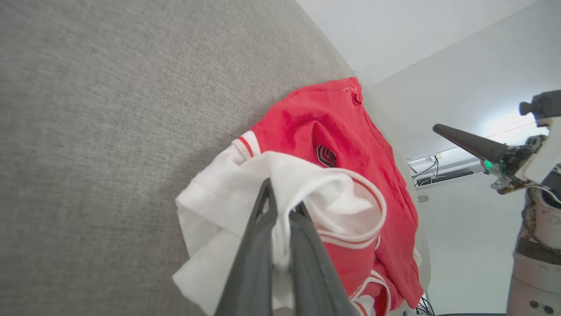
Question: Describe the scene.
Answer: A wrist camera looks down on a grey, fabric-like surface with a crumpled piece of clothing on it. Dark gripper fingers are at the bottom of the view, over the fabric. Another robot arm is visible on the right, in front of a pale background with a bright light.

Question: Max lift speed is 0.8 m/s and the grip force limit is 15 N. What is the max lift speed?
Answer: The max lift speed is 0.8 m/s.

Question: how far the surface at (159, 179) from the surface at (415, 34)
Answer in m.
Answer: 0.746 metres

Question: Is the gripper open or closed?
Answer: Nearly or fully closed

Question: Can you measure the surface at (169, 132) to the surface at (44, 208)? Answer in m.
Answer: 0.058 metres

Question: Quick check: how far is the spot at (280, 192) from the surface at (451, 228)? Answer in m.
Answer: 1.662 metres

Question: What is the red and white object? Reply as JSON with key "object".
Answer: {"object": "garment"}

